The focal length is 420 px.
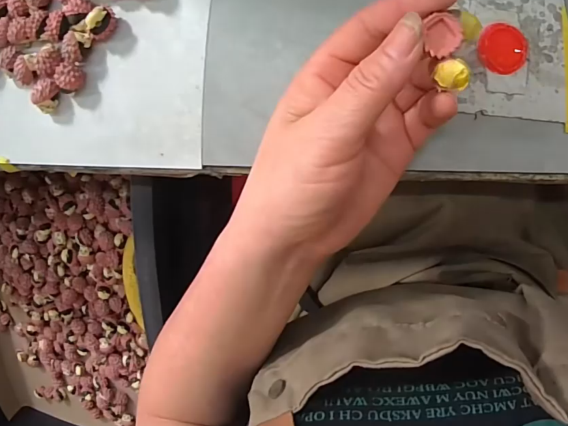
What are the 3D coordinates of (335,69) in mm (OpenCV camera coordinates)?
(21, -63, 178)

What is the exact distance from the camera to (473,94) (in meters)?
0.21

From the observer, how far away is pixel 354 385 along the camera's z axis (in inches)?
8.26

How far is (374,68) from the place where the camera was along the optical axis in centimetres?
16.0

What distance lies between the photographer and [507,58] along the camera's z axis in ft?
0.65

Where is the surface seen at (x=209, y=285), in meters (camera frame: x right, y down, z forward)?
(-0.042, 0.040, 0.228)

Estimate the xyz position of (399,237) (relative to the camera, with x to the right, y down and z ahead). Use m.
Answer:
(0.095, 0.021, 0.340)

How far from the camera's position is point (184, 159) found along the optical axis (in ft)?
0.79

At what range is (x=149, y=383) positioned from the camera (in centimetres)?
27.9

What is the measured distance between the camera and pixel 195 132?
0.778 ft

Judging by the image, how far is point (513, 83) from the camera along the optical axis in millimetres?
204

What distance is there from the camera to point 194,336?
24.5cm
